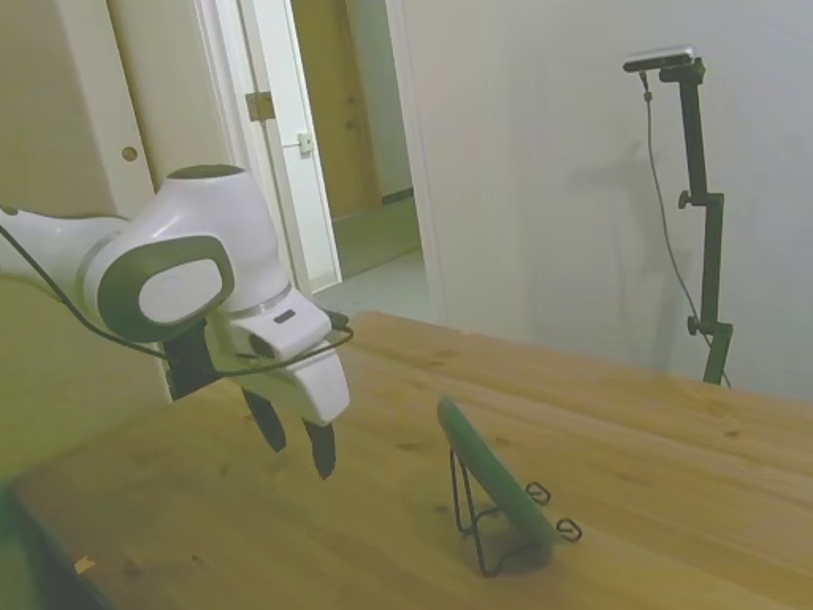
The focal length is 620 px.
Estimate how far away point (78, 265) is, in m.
0.529
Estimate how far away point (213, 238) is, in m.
0.541
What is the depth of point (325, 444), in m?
0.664
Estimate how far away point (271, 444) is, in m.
0.727
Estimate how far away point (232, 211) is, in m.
0.559
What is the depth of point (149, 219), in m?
0.528
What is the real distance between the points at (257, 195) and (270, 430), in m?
0.298
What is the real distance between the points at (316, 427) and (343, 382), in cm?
7.1
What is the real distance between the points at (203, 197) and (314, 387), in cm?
20.1
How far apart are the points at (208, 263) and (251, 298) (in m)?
0.069
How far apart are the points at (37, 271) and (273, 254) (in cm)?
20.1
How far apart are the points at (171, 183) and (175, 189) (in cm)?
1.0
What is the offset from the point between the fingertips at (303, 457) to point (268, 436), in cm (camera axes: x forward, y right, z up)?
1.1, -4.3, 2.0
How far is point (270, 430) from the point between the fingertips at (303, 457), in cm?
5.0
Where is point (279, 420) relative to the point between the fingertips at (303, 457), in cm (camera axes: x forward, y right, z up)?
1.8, -3.2, 3.7
